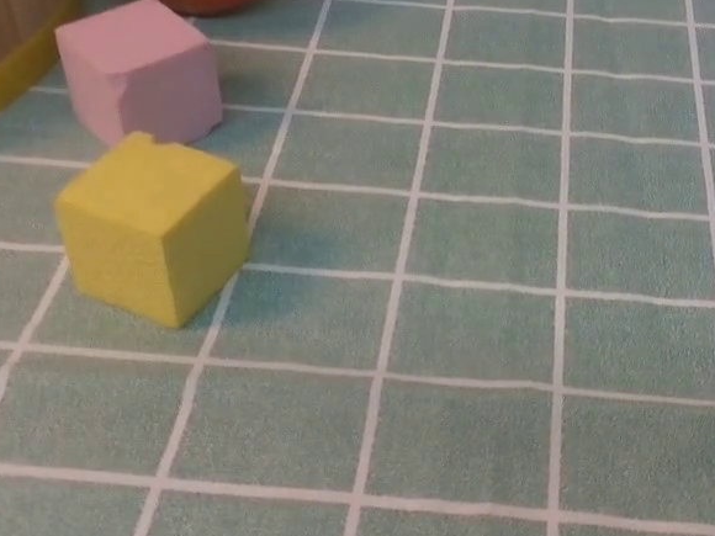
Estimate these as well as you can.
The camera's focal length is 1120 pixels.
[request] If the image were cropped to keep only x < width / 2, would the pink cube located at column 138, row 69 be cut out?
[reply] no
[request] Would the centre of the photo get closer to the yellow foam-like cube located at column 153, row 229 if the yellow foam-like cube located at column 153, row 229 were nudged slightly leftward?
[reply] no
